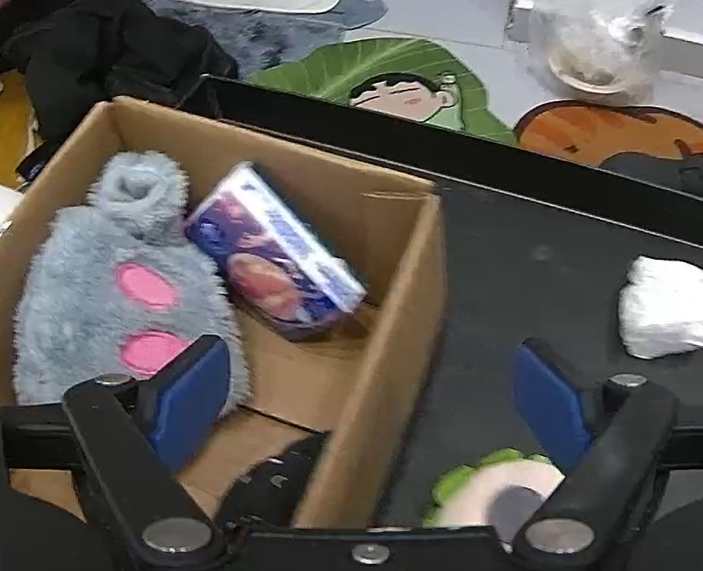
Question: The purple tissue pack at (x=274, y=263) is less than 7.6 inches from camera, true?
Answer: no

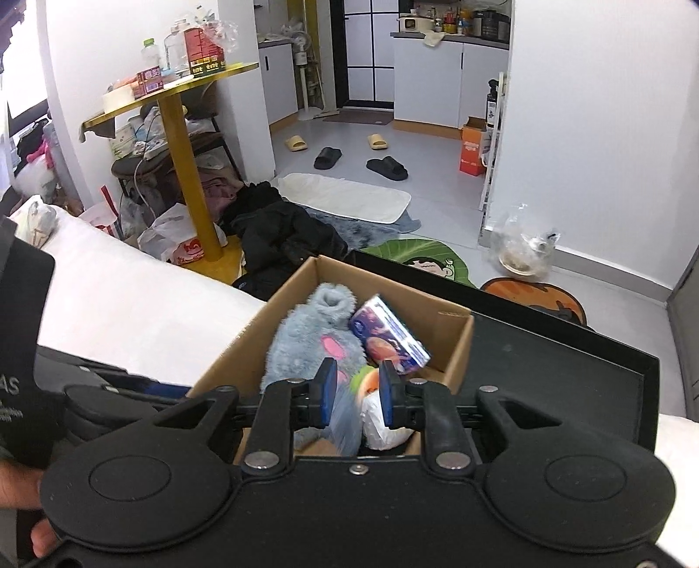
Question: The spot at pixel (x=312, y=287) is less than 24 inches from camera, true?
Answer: yes

